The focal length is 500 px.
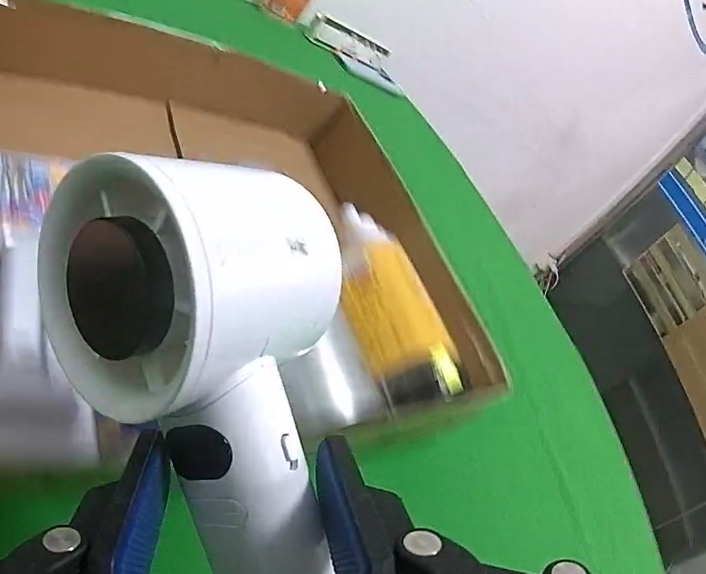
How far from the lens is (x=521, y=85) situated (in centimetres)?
138.0

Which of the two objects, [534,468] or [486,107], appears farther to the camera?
[486,107]

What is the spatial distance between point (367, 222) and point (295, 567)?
1.175ft

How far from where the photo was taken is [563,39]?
1.276m

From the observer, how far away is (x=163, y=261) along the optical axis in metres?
0.089

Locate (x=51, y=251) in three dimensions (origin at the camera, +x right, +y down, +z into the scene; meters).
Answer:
(-0.069, -0.009, 0.102)

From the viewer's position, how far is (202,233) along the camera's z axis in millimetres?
89

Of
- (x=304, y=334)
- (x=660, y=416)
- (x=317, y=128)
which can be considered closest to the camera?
(x=304, y=334)

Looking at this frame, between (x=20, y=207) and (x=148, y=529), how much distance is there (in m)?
0.215

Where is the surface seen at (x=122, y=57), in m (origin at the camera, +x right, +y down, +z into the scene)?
(-0.191, -0.206, 0.375)

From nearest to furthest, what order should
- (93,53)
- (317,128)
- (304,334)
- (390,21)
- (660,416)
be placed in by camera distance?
(304,334)
(93,53)
(317,128)
(390,21)
(660,416)

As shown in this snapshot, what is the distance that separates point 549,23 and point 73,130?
4.342 ft

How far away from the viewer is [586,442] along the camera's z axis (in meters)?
0.596

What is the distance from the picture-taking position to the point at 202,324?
8.8 cm

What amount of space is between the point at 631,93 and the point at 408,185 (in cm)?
148.7

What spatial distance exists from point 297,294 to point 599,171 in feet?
7.348

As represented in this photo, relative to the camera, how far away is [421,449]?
1.257 ft

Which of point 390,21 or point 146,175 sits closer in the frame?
point 146,175

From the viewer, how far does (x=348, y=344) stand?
0.848ft

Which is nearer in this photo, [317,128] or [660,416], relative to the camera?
[317,128]

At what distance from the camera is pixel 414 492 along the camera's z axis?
1.149ft

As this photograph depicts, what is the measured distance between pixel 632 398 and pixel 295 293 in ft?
8.642

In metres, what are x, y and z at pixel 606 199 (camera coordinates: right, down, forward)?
(1.270, -0.428, 2.236)
